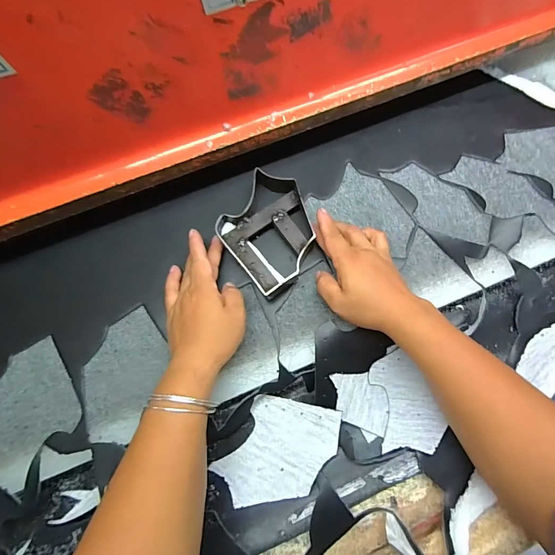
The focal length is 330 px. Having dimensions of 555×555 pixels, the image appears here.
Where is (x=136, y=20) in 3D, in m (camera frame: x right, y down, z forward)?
(-0.105, -0.198, 0.257)

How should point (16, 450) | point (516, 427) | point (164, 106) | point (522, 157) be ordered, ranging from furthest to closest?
point (522, 157) > point (16, 450) > point (164, 106) > point (516, 427)

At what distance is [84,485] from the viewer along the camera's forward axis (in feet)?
1.30

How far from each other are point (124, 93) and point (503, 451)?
18.09 inches

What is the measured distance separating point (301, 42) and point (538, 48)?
0.41m

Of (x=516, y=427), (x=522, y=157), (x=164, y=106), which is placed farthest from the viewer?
(x=522, y=157)

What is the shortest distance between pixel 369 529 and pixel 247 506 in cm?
12.6

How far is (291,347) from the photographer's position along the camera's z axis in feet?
1.25

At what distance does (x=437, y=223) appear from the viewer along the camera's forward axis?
40.5cm

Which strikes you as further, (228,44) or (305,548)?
(305,548)

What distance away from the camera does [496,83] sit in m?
0.45

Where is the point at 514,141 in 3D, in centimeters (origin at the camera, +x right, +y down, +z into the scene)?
(33.4, -19.1, 42.5)

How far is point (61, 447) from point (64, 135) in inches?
12.25

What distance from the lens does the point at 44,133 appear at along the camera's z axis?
319mm

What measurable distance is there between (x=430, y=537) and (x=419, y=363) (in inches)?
6.40

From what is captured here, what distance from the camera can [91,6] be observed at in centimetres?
24.0

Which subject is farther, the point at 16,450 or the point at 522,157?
the point at 522,157

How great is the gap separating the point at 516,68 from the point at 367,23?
29.8 centimetres

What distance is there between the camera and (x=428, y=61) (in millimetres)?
386

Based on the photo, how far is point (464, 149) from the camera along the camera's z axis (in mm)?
427

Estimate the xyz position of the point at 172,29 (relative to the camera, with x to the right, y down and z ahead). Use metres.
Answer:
(-0.083, -0.203, 0.270)

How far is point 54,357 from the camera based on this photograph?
40.2 centimetres

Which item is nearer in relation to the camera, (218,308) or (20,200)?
(218,308)
